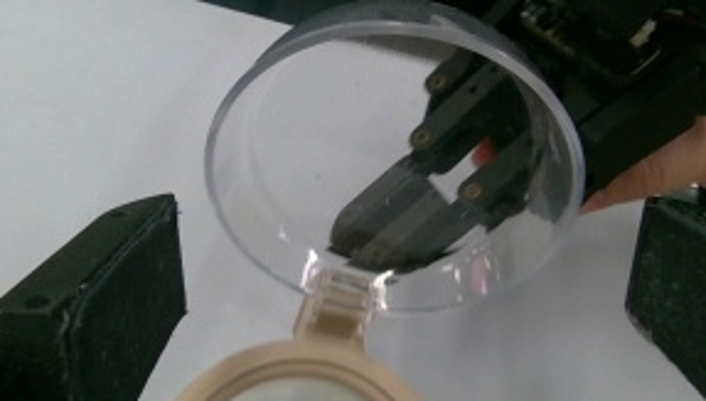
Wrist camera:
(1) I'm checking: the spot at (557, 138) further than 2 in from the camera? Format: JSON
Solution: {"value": true}
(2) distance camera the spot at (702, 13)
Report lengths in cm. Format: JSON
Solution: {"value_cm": 14.3}
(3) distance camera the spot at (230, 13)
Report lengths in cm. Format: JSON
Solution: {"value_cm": 36.9}
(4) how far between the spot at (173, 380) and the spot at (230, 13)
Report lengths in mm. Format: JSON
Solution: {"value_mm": 252}
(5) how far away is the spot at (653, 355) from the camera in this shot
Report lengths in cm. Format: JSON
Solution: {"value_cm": 27.8}
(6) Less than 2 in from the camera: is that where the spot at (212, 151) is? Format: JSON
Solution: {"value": false}
